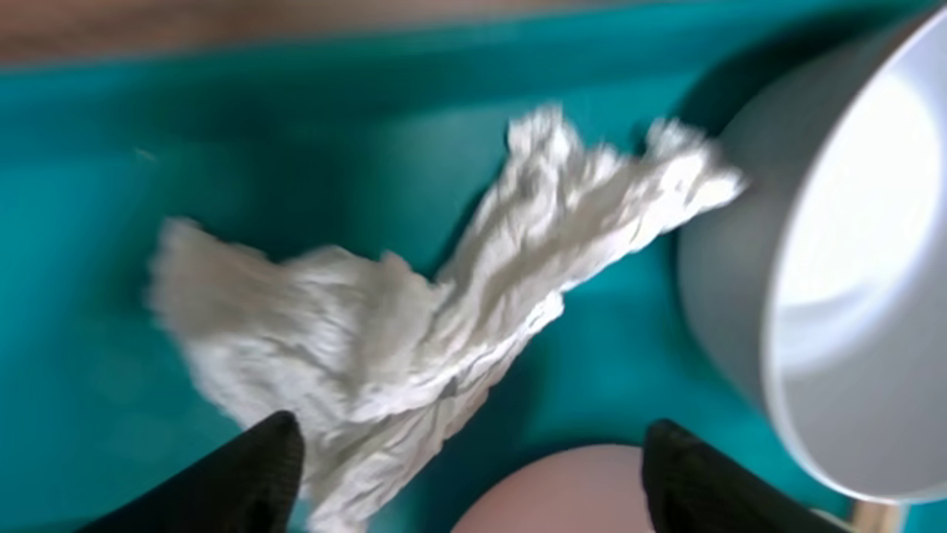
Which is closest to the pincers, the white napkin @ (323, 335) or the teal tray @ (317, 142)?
The white napkin.
